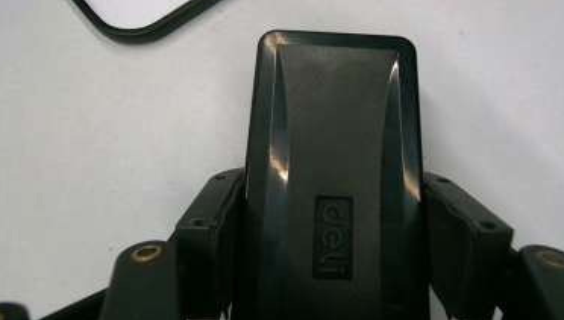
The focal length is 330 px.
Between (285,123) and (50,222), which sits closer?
(285,123)

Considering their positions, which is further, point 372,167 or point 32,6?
point 32,6

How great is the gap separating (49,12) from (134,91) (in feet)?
0.172

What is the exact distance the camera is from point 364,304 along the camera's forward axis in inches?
2.82

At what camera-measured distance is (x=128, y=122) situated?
0.403ft

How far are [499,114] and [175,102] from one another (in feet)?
0.405

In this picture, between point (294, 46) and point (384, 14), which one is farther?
point (384, 14)

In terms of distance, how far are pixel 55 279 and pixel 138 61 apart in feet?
0.270

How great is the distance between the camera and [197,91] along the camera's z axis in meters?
0.126

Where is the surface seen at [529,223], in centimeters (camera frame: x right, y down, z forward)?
(8.9, 2.3, 11.3)

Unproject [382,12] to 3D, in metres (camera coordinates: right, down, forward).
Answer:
(0.041, -0.060, 0.134)

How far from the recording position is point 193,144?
120 mm

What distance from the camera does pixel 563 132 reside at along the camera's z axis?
0.122m

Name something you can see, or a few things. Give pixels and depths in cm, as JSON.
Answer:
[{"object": "black plastic rectangular eraser", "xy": [329, 161], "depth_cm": 7.9}]

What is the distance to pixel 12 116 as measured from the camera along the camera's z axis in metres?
0.125

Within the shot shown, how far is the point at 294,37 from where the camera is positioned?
3.47 inches

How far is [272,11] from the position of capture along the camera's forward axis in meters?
0.135

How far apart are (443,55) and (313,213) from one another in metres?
0.095
